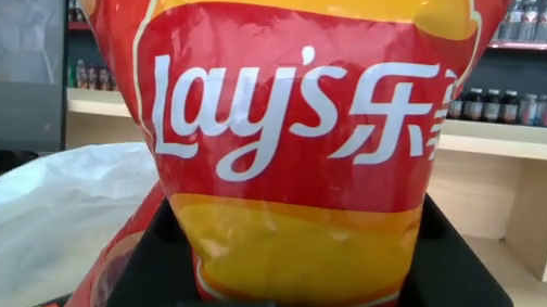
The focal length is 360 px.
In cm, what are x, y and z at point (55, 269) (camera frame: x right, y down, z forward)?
(-22.8, 12.2, 37.2)

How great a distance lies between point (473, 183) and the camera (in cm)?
56.0

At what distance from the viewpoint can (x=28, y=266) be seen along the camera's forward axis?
1.110 feet

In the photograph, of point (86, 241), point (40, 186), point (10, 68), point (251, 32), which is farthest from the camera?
point (10, 68)

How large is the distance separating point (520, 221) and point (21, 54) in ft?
2.574

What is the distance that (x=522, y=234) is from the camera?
522 mm

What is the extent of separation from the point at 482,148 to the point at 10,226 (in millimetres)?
516

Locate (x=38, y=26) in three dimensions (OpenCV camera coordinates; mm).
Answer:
(-363, -196, 541)

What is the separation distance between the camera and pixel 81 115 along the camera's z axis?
597mm

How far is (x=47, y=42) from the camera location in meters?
0.543

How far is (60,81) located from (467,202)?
0.659 metres

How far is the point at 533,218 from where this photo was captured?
0.505m

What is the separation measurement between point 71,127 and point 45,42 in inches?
5.61

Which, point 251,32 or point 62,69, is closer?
point 251,32

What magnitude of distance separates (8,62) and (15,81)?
0.107 feet

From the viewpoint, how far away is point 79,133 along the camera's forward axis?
0.613m

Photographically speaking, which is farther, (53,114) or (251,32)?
(53,114)

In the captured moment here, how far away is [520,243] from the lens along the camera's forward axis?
0.525m

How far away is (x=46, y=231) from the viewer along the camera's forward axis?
0.337 meters

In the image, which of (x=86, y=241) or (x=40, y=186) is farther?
(x=86, y=241)

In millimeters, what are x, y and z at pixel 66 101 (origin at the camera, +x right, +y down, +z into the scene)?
(-324, -82, 552)

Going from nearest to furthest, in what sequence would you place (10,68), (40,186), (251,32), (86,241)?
(251,32) < (40,186) < (86,241) < (10,68)

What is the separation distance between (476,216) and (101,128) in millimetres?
632
